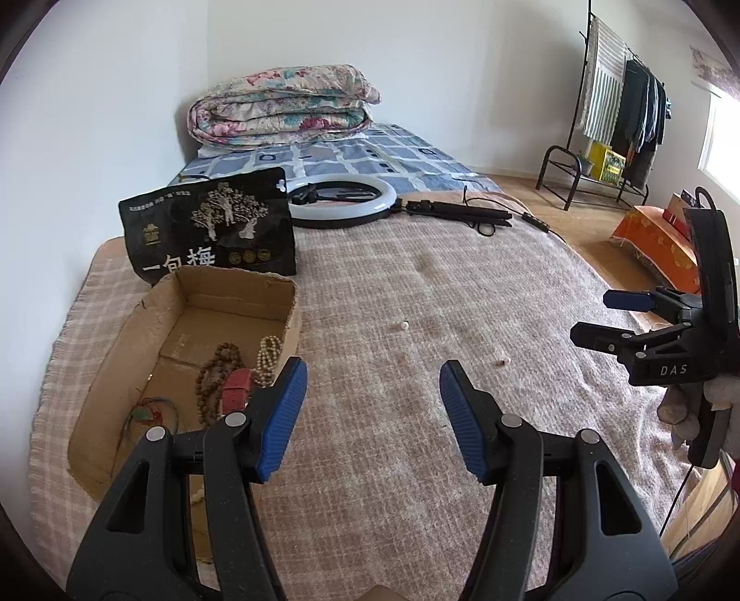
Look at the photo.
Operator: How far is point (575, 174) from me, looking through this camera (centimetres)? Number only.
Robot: 138.5
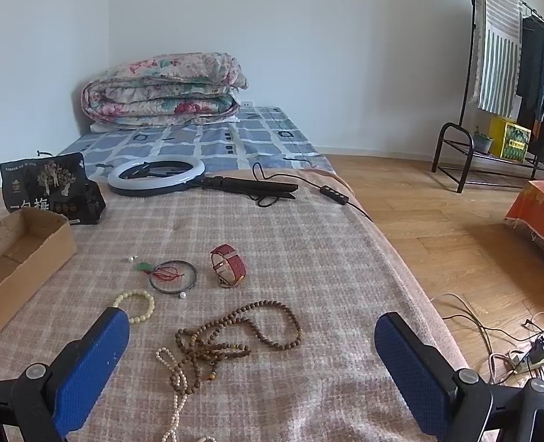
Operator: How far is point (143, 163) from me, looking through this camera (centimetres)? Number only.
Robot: 75.7
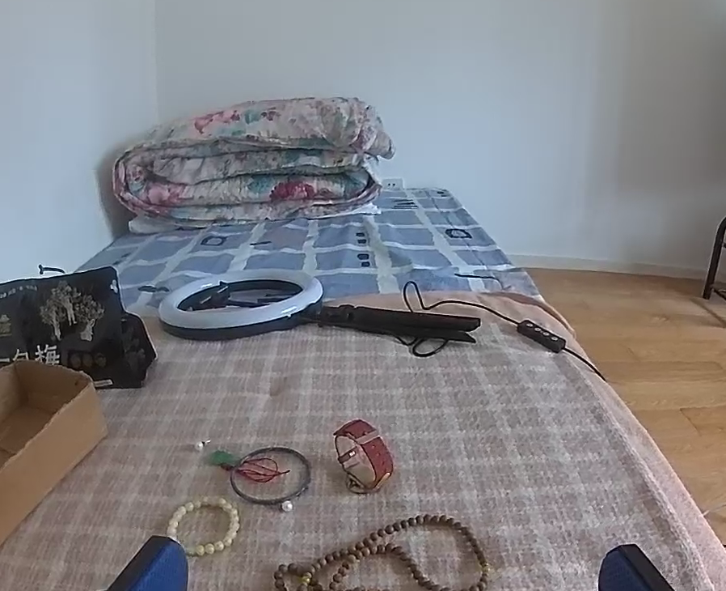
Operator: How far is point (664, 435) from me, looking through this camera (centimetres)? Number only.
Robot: 93.0
